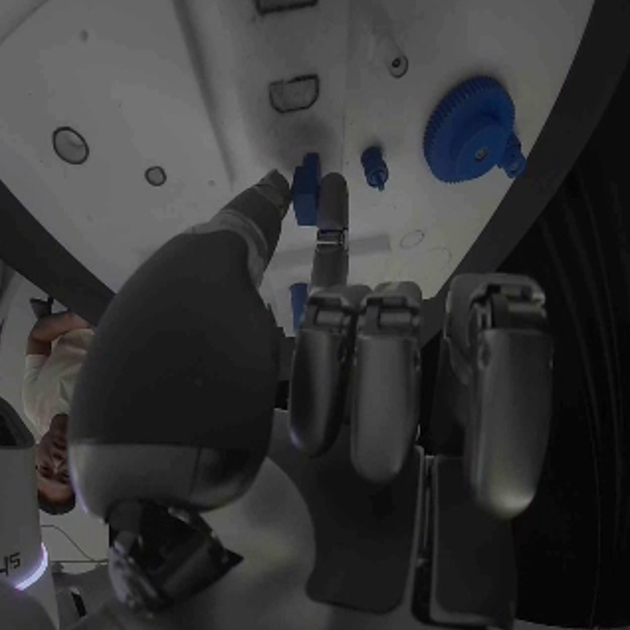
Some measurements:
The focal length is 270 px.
estimated depth of the spot at (64,119) ... 7.6 centimeters.
distance the spot at (187,68) to the spot at (434,161) ... 14.2 centimeters.
camera depth of the spot at (234,145) ... 12.5 centimeters.
point-to-point distance the spot at (64,119)–the spot at (66,193) ... 5.1 centimeters.
closer one (the spot at (413,201), the spot at (187,68)) ... The spot at (187,68).
